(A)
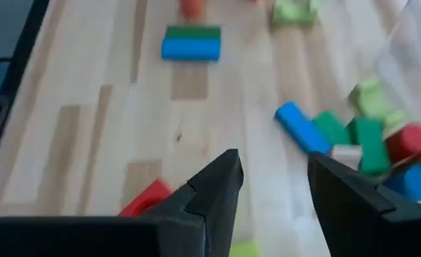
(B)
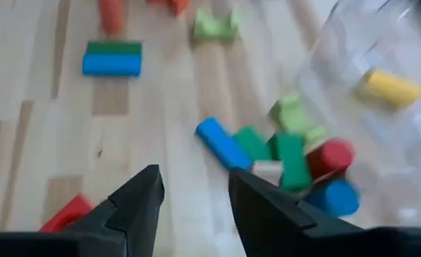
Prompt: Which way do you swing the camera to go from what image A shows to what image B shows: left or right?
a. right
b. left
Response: a.

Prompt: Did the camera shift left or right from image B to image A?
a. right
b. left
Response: b.

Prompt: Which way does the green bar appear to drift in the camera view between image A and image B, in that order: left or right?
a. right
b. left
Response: b.

